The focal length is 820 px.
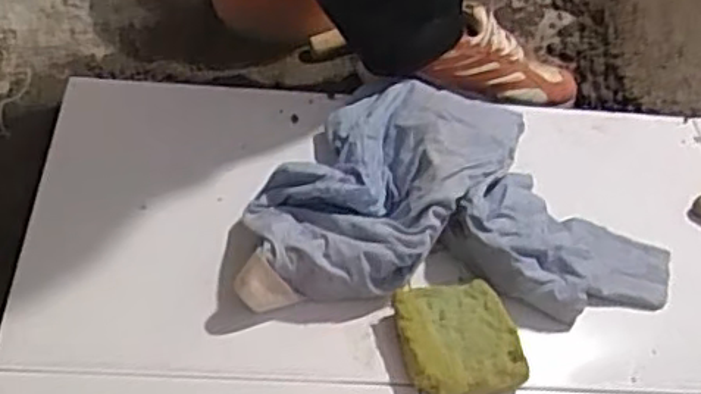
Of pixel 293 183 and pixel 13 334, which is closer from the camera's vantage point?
pixel 13 334

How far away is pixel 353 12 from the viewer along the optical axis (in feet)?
3.138

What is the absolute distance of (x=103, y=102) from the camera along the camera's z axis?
1.011 m

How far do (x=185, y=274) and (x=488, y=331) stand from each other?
1.011 ft

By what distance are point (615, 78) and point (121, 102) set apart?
2.213 ft

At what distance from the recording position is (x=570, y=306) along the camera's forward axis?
83.7 centimetres

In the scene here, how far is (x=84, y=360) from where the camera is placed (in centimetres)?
77.2

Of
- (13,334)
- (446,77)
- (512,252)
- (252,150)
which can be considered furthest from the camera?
(446,77)

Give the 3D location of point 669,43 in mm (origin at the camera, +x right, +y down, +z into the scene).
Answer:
(466, -225, 1221)

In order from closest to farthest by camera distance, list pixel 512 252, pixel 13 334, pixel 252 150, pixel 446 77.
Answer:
pixel 13 334 → pixel 512 252 → pixel 252 150 → pixel 446 77

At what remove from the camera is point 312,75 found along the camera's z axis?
1133mm

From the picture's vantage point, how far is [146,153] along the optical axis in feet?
3.161

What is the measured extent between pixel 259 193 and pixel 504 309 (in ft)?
0.932

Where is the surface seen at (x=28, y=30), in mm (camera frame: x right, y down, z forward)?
(-459, -238, 1154)

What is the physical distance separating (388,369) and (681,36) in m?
0.750

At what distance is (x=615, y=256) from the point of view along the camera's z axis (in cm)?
93.0

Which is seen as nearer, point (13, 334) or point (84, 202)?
point (13, 334)

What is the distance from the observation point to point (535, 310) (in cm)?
84.7

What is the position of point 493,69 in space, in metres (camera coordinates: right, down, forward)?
(0.190, -0.170, 1.105)

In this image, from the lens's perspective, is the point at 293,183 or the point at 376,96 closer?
the point at 293,183

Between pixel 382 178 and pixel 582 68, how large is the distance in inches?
17.19

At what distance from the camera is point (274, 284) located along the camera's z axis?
796 millimetres

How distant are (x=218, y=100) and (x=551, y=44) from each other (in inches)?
20.80
